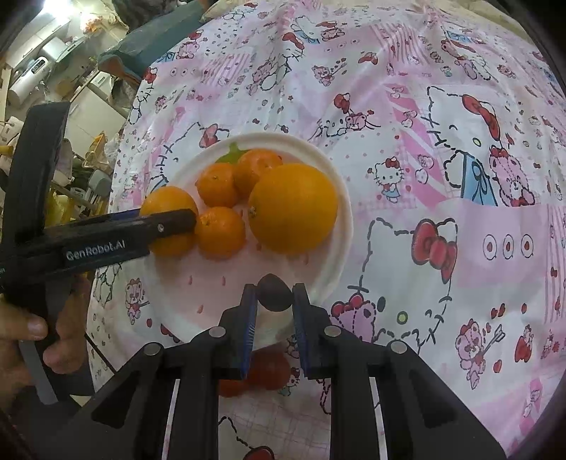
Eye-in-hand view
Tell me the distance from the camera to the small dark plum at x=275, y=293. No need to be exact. The depth is 0.12 meters.
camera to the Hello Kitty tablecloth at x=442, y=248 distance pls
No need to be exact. The Hello Kitty tablecloth at x=442, y=248 sits about 0.11 meters away.
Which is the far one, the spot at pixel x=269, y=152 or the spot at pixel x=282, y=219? The spot at pixel x=269, y=152 sits farther back.
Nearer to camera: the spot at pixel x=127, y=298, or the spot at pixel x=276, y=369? the spot at pixel x=276, y=369
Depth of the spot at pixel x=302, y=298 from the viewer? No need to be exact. 0.11 meters or so.
